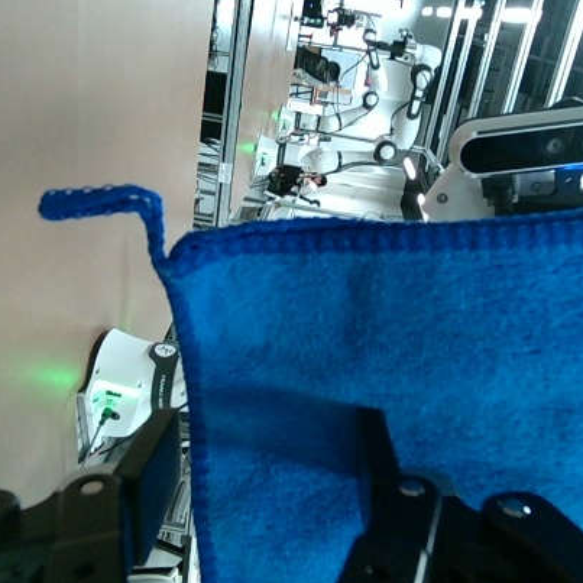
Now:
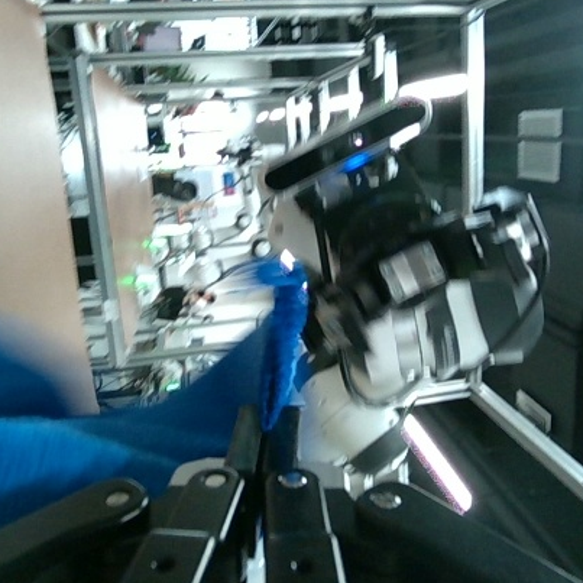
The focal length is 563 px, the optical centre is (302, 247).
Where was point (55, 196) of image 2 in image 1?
[199, 46]
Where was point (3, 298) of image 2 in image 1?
[127, 137]
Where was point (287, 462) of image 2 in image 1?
on the gripper
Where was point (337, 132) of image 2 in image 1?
moved
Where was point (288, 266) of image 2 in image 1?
moved
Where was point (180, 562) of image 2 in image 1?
on the gripper
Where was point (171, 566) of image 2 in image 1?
on the gripper
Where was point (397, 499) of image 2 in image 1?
on the gripper
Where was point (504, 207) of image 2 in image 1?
moved
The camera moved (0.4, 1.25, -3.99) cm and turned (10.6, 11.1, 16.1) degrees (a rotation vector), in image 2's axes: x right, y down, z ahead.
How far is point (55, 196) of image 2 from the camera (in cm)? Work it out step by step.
Same point in image 1: (199, 46)
Lens distortion: small
Without the rotation = (199, 46) rotated by (-10.6, -11.1, -16.1) degrees = (49, 199)
Parallax in x = 49 - 55 = -6 px, too small to triangulate
Estimated depth ≈ 137.1 cm
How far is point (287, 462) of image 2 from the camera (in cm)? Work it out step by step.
Same point in image 1: it moves with the camera, so can't triangulate
Estimated depth ≈ 12.9 cm
